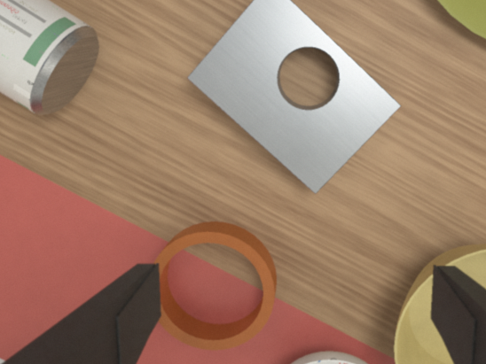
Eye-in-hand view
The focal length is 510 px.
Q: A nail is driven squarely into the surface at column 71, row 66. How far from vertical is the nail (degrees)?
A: About 90 deg.
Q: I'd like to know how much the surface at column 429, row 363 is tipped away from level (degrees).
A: About 69 deg.
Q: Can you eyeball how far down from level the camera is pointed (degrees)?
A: About 75 deg.
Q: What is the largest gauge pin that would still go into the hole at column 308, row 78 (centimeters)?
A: About 4.0 cm.
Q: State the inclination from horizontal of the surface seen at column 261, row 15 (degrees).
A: About 0 deg.
